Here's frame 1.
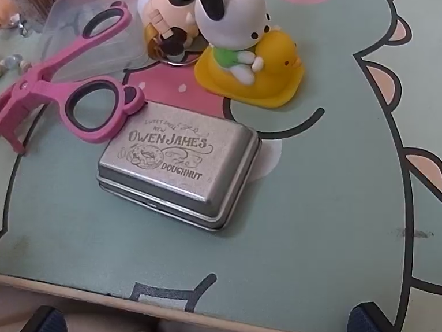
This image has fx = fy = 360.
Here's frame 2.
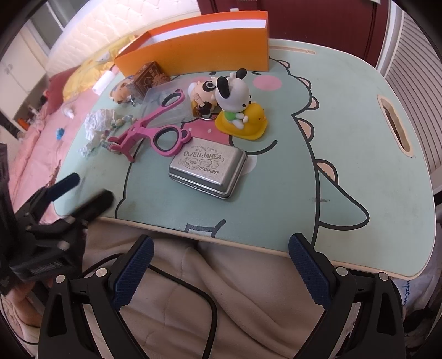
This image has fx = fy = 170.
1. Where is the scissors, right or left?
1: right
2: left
2
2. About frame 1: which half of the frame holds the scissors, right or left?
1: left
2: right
1
